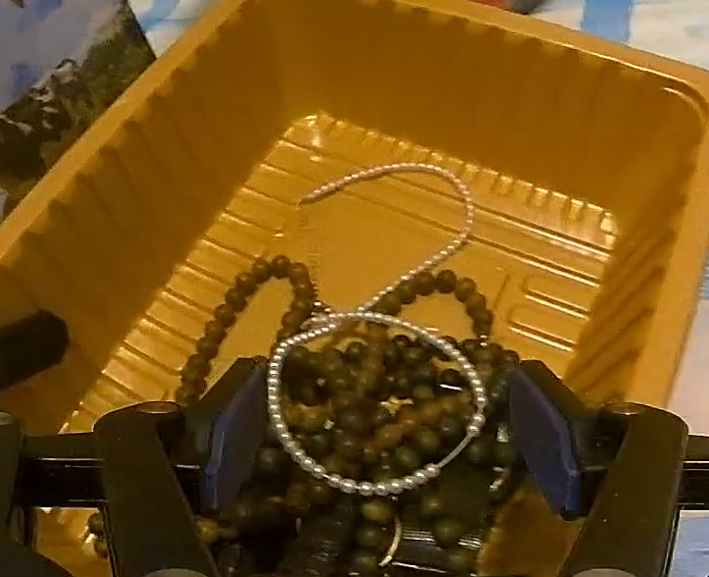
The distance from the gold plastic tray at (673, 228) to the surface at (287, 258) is 15.1 cm.
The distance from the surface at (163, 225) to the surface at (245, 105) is 6.4 cm.
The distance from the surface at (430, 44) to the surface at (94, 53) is 17.6 cm.
